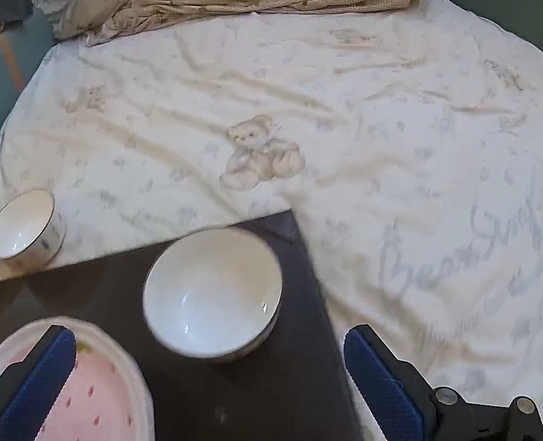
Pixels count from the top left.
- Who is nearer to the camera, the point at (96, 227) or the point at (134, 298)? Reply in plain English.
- The point at (134, 298) is nearer.
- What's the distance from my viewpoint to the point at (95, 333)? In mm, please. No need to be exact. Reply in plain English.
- It's 234 mm away.
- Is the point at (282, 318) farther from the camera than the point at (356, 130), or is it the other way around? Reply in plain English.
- It would be the point at (356, 130).
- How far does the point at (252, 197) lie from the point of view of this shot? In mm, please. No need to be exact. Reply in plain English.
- About 374 mm.
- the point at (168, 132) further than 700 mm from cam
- no
